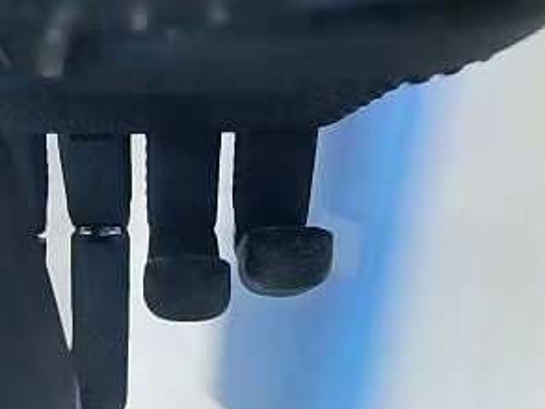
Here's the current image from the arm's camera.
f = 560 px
How far into the scene is point x=233, y=112, counting from the camera? A rough figure will do.
4 inches.
Check whether the distance from the camera to point x=488, y=45 is below 1.7 inches. Reply YES or NO.
NO.
Point x=105, y=95 from point x=157, y=298, distance? A rough figure will do.
3 inches.
Quick check: how far is point x=233, y=112 from point x=19, y=272? A rough figure will do.
2 inches.
depth from camera for point x=157, y=298
A rough figure will do.
5 inches.
I'd like the distance from the camera to point x=516, y=205. A rough figure will do.
11 inches.
Report the depth value at point x=105, y=95. A rough figure will do.
3 inches.
How far is point x=298, y=95 from me, looking through this camera? A rough figure will do.
3 inches.
